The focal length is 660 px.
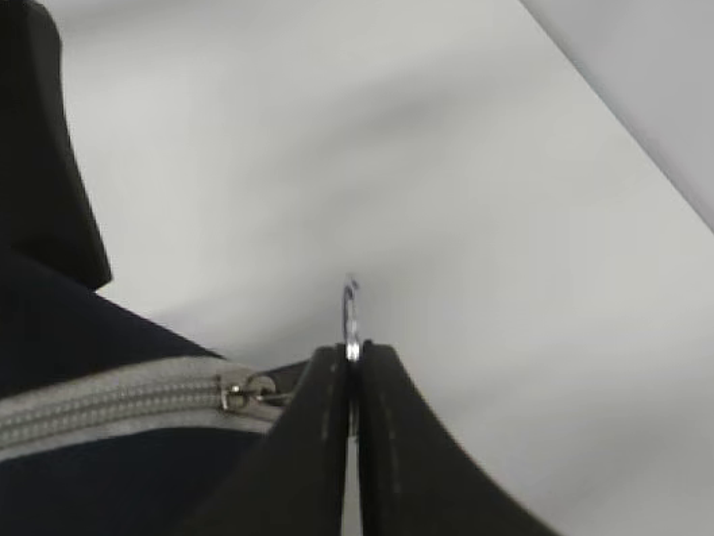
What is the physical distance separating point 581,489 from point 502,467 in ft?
0.11

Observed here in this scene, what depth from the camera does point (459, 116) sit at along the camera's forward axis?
0.39 m

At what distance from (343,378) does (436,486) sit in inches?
1.18

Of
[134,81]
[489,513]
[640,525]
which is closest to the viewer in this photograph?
[489,513]

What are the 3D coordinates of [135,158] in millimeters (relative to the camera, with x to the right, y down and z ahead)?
(-127, -63, 382)

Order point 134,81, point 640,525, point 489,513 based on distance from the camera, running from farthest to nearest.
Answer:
1. point 134,81
2. point 640,525
3. point 489,513

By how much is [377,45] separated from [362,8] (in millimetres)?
32

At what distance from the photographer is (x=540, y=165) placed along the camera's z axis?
371 millimetres

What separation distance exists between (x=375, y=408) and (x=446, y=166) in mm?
294

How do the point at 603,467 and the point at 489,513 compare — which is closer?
the point at 489,513

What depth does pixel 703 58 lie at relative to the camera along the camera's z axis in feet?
1.05

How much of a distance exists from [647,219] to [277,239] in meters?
0.20

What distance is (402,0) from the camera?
1.402ft

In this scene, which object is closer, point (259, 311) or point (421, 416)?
point (421, 416)

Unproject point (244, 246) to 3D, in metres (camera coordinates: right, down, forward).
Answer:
(-0.060, -0.012, 0.355)

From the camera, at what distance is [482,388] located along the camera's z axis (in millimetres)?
318

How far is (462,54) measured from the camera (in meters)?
0.41

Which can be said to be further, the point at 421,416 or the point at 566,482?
the point at 566,482

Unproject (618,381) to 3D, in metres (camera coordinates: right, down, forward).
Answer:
(0.125, 0.054, 0.318)

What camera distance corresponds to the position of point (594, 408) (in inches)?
12.32

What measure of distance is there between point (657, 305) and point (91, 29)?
376mm

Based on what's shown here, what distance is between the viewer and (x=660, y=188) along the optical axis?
1.187ft

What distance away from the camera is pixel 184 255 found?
1.162ft
